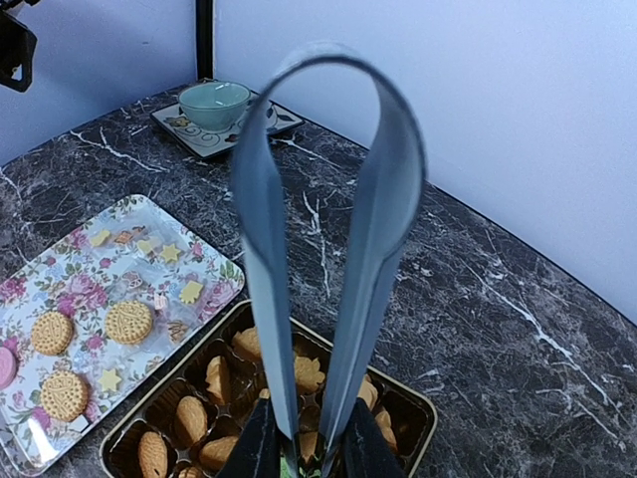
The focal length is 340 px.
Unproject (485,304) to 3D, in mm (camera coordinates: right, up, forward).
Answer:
(208, -76, 363)

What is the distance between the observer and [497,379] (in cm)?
29.6

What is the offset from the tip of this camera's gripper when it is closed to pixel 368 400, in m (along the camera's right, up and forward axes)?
(0.042, -0.063, 0.130)

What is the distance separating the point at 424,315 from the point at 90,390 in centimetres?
33.9

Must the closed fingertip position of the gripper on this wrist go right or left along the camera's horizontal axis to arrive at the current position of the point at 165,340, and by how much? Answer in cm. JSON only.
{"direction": "left", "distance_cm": 13.3}

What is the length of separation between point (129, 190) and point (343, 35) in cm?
42.2

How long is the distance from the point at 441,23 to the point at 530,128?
0.644ft

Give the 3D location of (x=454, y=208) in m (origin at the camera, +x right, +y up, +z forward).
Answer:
(0.217, 0.047, 0.479)

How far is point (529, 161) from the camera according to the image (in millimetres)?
416

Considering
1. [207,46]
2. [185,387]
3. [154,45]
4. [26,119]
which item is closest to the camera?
[185,387]

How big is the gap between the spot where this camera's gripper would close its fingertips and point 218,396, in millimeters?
160

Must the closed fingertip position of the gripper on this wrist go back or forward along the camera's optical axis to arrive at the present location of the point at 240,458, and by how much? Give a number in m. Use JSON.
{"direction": "back", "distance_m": 0.034}

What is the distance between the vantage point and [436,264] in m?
0.399

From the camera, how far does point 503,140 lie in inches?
16.91

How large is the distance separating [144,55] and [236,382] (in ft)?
2.333

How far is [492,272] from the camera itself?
0.400 m

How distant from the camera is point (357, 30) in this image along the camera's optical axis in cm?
48.4

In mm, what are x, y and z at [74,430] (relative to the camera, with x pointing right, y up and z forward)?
(-199, -161, 209)

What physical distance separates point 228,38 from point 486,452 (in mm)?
858

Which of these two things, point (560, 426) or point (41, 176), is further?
point (41, 176)

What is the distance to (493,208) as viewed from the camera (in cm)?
49.4

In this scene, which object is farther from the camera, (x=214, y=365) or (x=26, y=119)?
(x=26, y=119)

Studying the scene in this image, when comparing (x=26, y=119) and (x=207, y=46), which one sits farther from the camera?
(x=207, y=46)

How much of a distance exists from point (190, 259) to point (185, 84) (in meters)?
0.596

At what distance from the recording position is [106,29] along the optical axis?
0.512m

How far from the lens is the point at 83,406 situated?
0.223 meters

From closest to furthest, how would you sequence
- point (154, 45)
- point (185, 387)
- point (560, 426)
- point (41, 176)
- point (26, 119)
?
1. point (185, 387)
2. point (560, 426)
3. point (41, 176)
4. point (26, 119)
5. point (154, 45)
